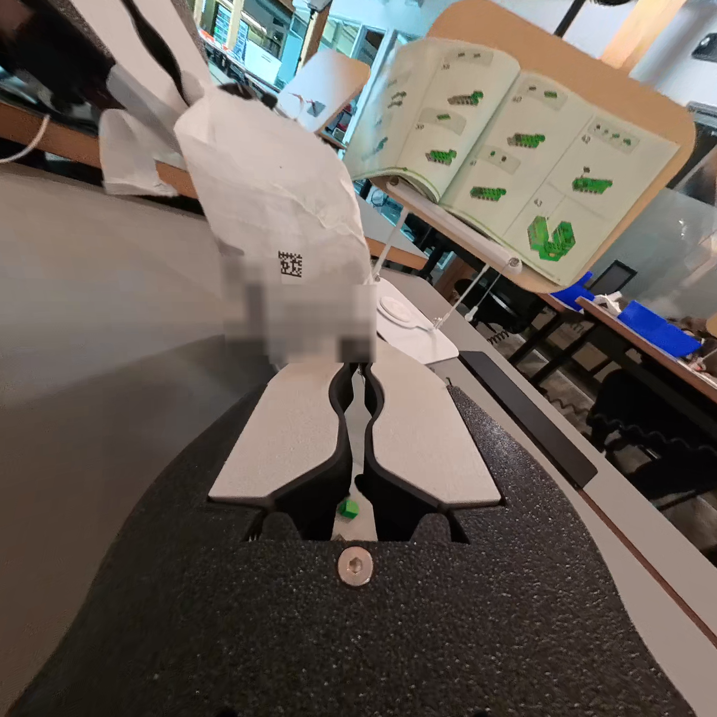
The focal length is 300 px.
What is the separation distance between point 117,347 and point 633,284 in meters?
4.04

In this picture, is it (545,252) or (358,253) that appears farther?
(545,252)

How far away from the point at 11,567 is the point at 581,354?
4228 millimetres

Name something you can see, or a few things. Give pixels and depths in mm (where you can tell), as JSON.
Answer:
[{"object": "open instruction book", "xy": [504, 155], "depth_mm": 364}, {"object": "bag", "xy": [271, 186], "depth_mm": 103}, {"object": "small green brick", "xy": [347, 508]}]

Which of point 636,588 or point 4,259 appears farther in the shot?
point 636,588

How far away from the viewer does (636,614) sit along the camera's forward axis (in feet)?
0.90

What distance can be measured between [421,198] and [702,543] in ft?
10.46

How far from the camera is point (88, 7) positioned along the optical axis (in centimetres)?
13.0

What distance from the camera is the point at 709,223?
8.564 ft

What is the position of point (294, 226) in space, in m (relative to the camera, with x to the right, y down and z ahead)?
(-0.022, -0.047, 0.106)

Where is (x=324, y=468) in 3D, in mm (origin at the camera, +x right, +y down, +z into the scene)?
(-8, 25, 69)

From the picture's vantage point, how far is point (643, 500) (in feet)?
1.48

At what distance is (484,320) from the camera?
2252 mm

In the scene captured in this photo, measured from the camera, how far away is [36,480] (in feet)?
0.48

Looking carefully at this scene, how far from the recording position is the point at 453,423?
0.268ft

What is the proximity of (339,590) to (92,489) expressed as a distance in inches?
6.89

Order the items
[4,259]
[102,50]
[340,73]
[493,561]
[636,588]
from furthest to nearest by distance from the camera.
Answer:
[340,73] → [636,588] → [4,259] → [102,50] → [493,561]

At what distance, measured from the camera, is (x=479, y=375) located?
1.623ft
